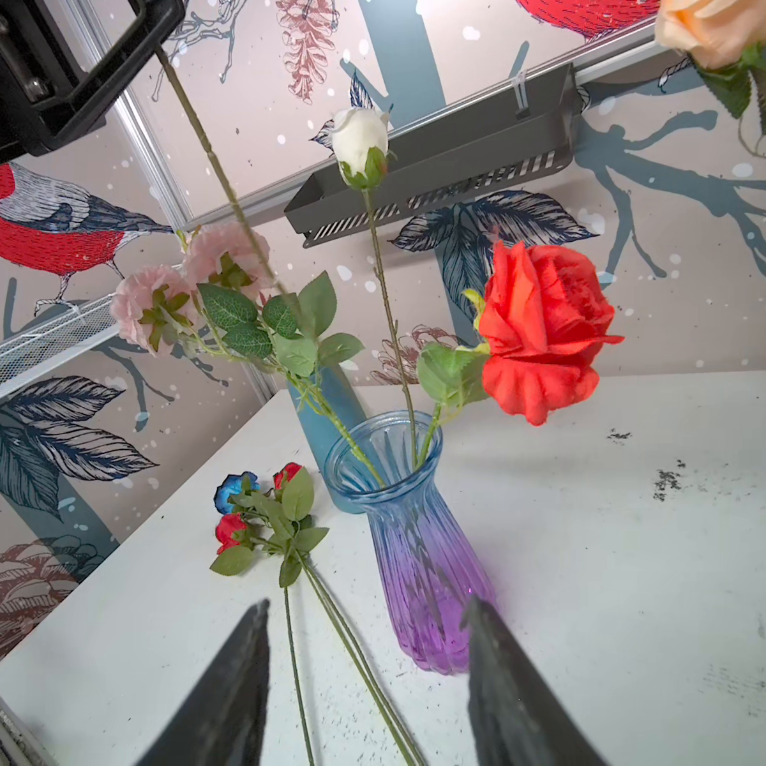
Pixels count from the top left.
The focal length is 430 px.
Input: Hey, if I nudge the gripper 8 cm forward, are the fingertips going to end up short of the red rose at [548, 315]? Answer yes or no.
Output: yes
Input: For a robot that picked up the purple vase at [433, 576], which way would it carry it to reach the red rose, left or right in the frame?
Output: right
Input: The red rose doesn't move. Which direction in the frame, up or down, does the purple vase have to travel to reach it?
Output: up
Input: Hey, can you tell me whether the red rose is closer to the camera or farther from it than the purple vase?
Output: closer
